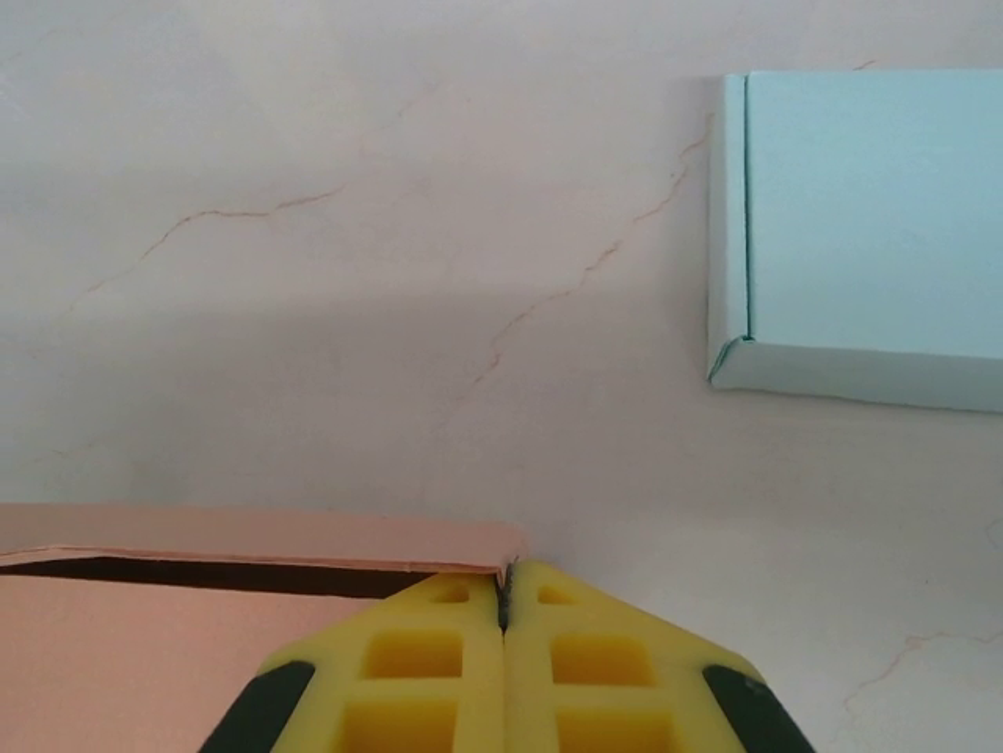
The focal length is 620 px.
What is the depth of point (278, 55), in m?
0.297
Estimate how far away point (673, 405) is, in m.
0.222
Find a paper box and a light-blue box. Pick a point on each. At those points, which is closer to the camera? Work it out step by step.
Paper box: at (144, 612), depth ≈ 13.2 cm
Light-blue box: at (858, 181), depth ≈ 19.2 cm
Compare the depths: 13.2 < 19.2
Closer: paper box
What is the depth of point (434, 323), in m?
0.244
